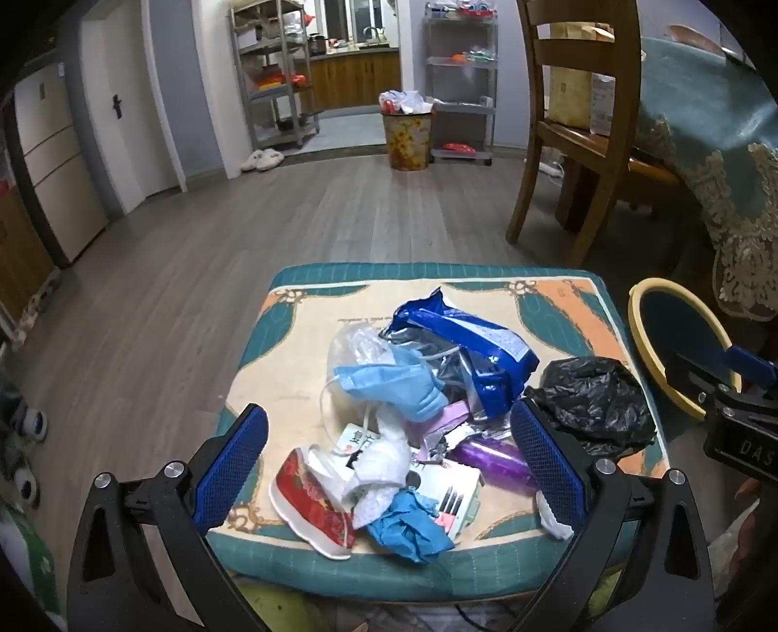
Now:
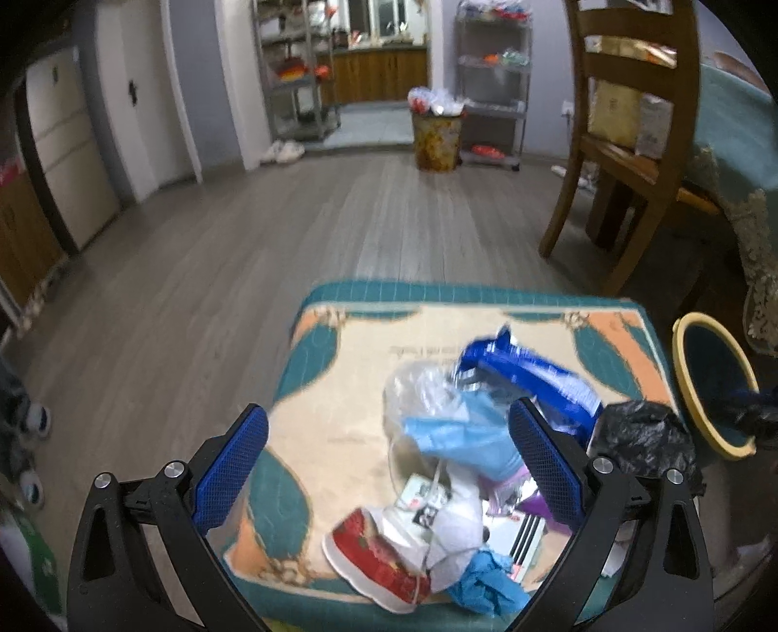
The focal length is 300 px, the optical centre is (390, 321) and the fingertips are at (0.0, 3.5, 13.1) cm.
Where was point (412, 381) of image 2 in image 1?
[348, 340]
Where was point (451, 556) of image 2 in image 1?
[371, 492]
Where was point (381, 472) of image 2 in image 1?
[322, 424]
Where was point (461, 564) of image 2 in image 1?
[382, 502]
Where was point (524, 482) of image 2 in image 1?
[452, 430]
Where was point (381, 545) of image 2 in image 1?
[312, 483]
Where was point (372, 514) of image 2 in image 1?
[300, 450]
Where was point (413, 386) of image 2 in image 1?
[348, 344]
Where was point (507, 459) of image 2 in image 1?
[422, 396]
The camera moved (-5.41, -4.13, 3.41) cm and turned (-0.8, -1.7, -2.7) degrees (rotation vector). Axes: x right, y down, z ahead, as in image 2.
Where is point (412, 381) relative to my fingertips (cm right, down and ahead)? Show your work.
In image 1: (348, 340)
Lens distortion: small
Without the rotation = (348, 340) rotated by (0.8, 1.7, 2.7) degrees = (356, 334)
Shift in x = 356 − 412 = -56 px
Pixels from centre = 356 − 390 = -34 px
Depth = (focal length × move right − pixels from centre × move ahead) / shift = (300 × (-5.41) − (-34) × 3.41) / (-56) = (-1623 − (-115.94)) / (-56) = -1507.06 / (-56) = 26.9 cm
Right of the camera = (x − centre x) × depth / focal length = (412 − 390) × 26.9 / 300 = 2.0 cm
Down from the camera = (y − centre y) × depth / focal length = (381 − 321) × 26.9 / 300 = 5.4 cm
From the fingertips = (right, down, depth) − fingertips = (2.0, 5.4, 26.9) − (0.0, 3.5, 13.1) = (2.0, 1.9, 13.8) cm
Between the fingers? no
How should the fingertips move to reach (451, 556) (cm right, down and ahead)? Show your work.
In image 1: (371, 492)
Lens distortion: too large to triangulate
Depth ≈ 14.8 cm
Right of the camera ≈ 4.0 cm
Down from the camera ≈ 15.4 cm
From the fingertips = (right, down, depth) − fingertips = (4.0, 15.4, 14.8) − (0.0, 3.5, 13.1) = (4.0, 11.9, 1.7) cm
Between the fingers? no
